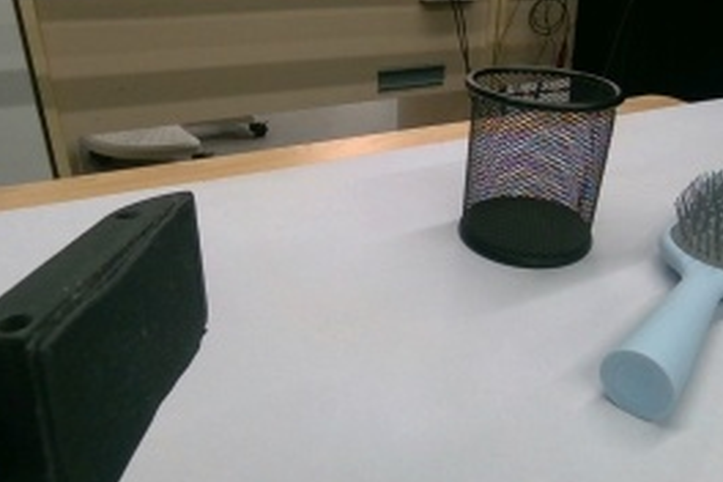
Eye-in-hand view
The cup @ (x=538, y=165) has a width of 3in.
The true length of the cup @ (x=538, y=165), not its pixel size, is 5in.
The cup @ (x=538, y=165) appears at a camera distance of 13in.
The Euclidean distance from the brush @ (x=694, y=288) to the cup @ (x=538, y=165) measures 4in.
